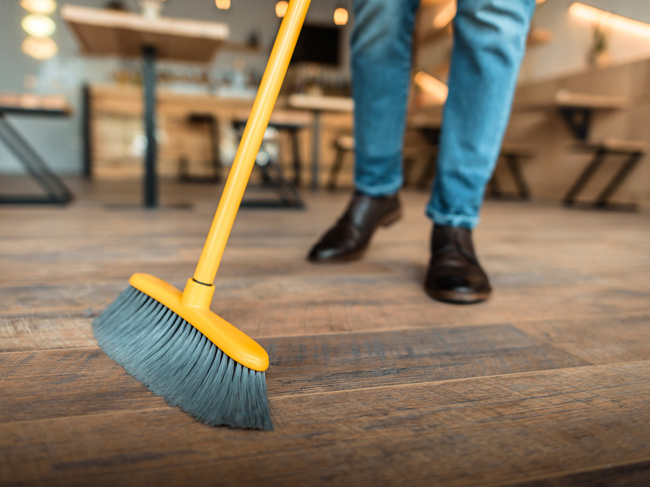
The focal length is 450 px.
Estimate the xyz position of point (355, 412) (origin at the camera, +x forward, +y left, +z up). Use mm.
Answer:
(370, -25, -139)

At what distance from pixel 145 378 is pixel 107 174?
448cm

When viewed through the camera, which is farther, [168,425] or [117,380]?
[117,380]

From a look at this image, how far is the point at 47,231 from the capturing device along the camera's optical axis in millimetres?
1198

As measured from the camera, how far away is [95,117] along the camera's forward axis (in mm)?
4311

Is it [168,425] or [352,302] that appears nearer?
[168,425]

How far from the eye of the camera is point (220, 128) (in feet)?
15.4

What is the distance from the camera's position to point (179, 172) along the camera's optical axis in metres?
4.62

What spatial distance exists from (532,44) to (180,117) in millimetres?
3418

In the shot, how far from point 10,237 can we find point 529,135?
158 inches

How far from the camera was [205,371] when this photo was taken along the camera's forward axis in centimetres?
39

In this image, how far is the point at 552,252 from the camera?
1.25 meters

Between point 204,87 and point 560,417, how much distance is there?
5.54 meters

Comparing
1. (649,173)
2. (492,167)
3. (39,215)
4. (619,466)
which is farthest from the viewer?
(649,173)

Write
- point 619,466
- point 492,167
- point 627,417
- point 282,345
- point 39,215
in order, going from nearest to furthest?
point 619,466 → point 627,417 → point 282,345 → point 492,167 → point 39,215

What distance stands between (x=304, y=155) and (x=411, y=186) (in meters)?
1.31

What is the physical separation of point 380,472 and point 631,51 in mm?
4101

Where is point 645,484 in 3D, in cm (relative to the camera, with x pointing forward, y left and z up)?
(30, -21, -16)

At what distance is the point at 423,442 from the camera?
333 mm

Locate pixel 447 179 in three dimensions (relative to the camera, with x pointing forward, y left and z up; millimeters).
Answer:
(824, -223, 116)

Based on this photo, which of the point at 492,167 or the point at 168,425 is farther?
the point at 492,167

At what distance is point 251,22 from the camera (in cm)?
581

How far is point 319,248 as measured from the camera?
948mm
